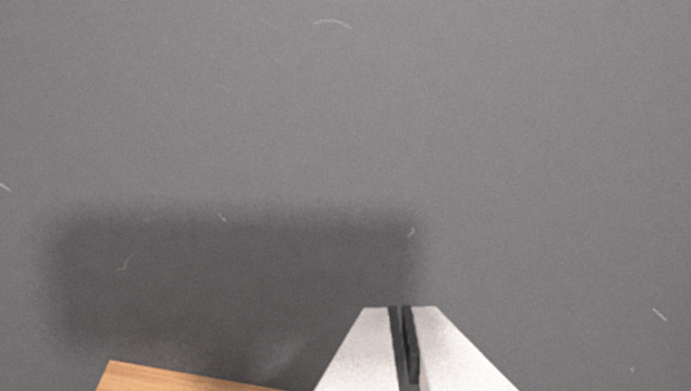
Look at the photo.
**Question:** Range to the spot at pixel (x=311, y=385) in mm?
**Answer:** Approx. 170 mm.

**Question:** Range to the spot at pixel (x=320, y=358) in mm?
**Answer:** Approx. 166 mm.

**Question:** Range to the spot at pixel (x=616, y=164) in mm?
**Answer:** Approx. 151 mm.

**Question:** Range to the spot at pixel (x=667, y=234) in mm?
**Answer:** Approx. 159 mm.

